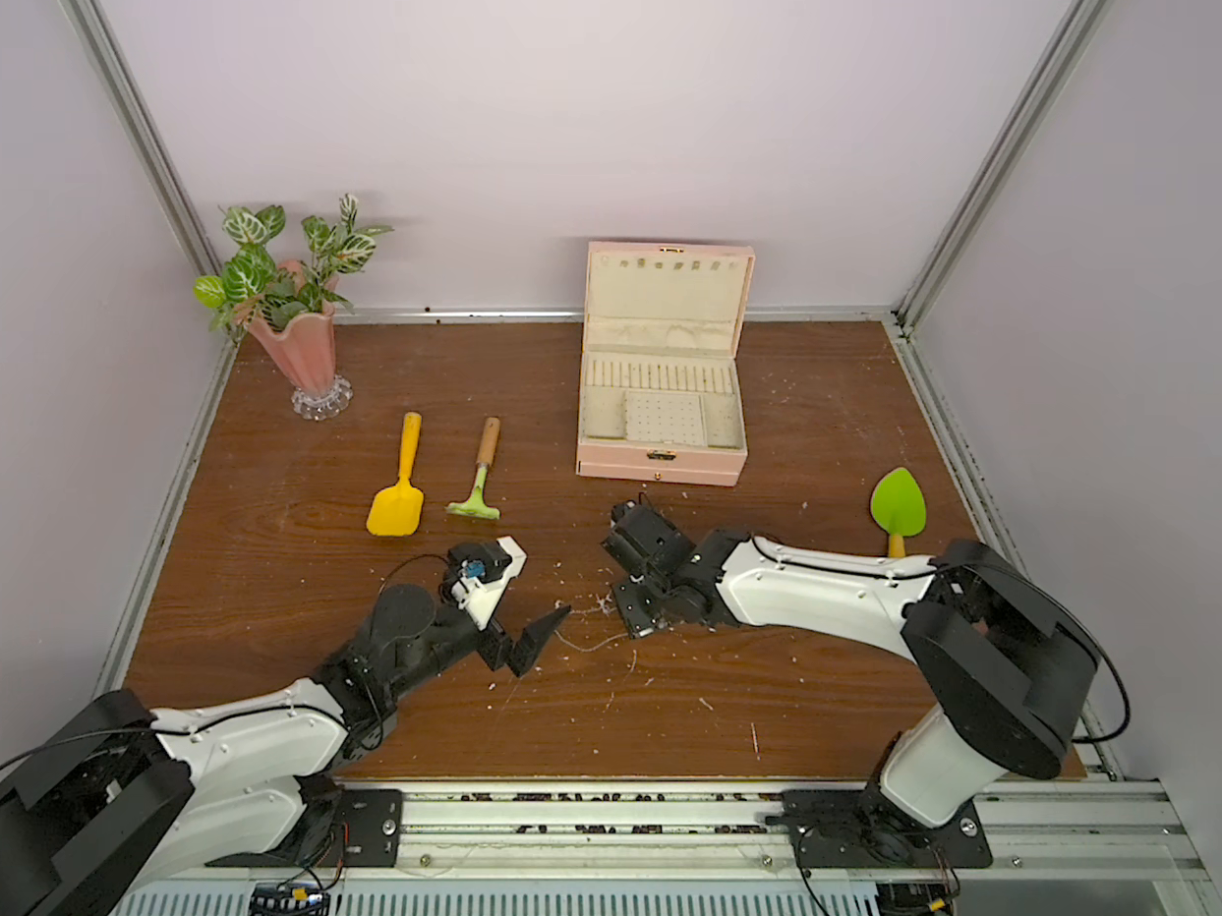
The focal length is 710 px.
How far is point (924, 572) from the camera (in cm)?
49.9
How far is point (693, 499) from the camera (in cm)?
100.9
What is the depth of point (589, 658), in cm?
86.7
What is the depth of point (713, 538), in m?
0.679
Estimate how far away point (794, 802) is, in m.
0.764
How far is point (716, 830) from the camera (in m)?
0.763
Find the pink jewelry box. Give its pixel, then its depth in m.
(664, 391), 1.049 m
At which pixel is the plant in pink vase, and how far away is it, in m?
(292, 307), 0.966 m
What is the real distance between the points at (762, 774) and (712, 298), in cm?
60.2
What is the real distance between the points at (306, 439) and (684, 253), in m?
0.622
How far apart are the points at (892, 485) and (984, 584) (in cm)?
57.4
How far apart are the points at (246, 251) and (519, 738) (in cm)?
68.0
